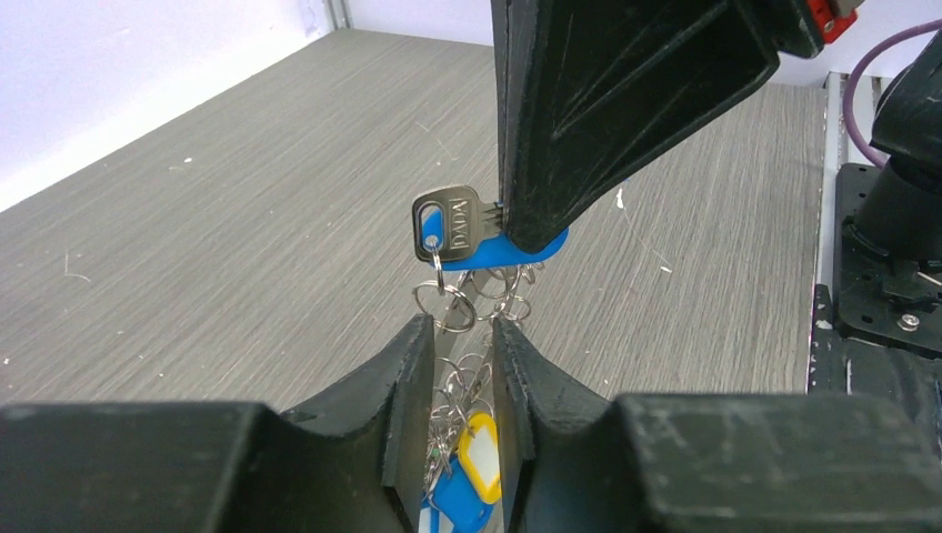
How far would my fingertips travel in a straight line to get to the blue tag at (499, 254), in mm?
approximately 25 millimeters

how far forward along the approach axis is the silver key relative to the finger tips
Use mm.
approximately 20 millimeters

Is the closest approach of the TCP's axis to the silver key within 10 millimeters? Reply YES or NO.
NO

